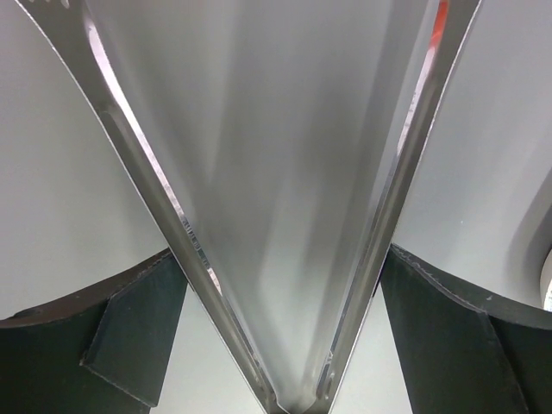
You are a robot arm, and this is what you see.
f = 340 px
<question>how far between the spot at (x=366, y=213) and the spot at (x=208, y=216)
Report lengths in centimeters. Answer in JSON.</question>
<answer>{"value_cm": 6.8}</answer>
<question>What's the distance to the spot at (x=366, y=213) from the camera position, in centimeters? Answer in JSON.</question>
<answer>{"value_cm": 14.4}</answer>
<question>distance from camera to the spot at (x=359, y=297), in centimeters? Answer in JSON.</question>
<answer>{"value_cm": 15.8}</answer>
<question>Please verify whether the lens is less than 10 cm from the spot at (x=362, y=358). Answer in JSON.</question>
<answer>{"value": false}</answer>
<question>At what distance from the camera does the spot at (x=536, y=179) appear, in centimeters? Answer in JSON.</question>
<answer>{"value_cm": 13.7}</answer>
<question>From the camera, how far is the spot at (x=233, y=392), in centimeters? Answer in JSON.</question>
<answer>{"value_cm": 18.7}</answer>
